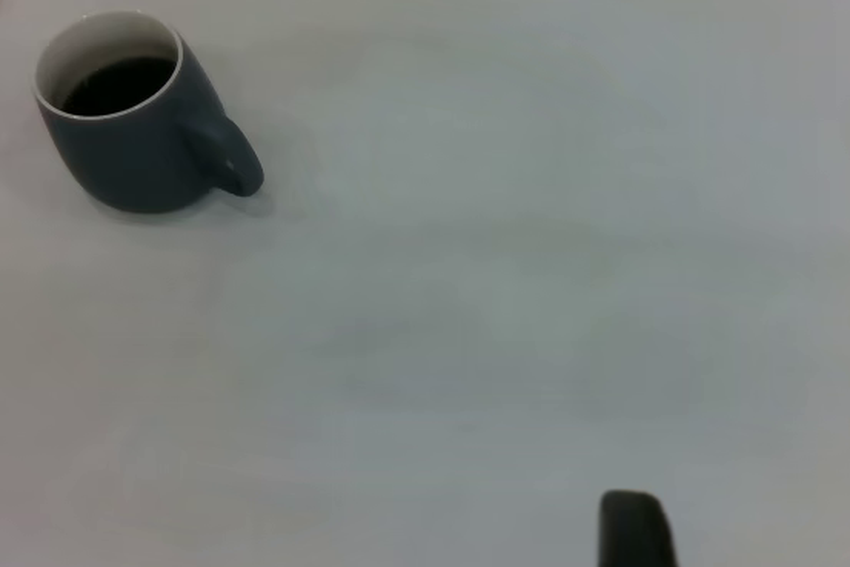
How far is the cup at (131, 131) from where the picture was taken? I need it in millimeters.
Around 503 millimeters.
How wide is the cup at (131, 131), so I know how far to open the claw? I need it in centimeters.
Around 9.5 centimeters.
